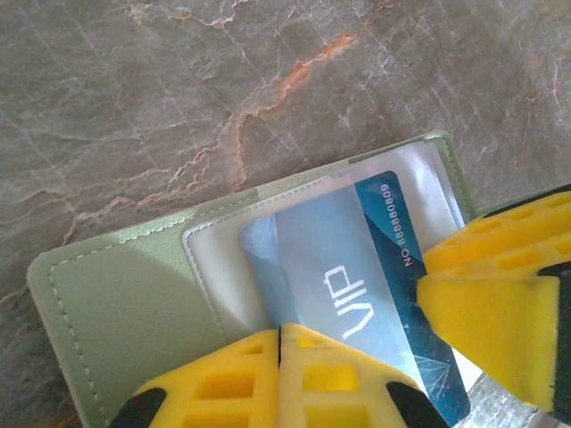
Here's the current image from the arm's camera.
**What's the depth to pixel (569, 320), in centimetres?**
That's 7.8 cm.

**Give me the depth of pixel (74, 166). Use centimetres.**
8.5 cm from the camera.

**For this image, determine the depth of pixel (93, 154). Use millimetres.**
That's 88 mm.

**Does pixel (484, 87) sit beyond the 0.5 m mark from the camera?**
no

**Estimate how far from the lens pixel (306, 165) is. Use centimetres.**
About 12.3 cm from the camera.

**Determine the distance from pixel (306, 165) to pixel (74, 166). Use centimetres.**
I get 7.0 cm.

